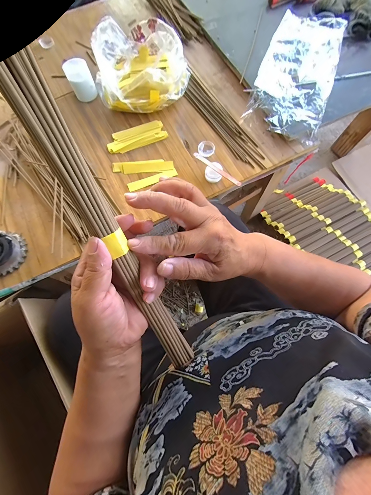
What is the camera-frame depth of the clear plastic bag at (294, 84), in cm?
53.1
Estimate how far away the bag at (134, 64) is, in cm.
51.9
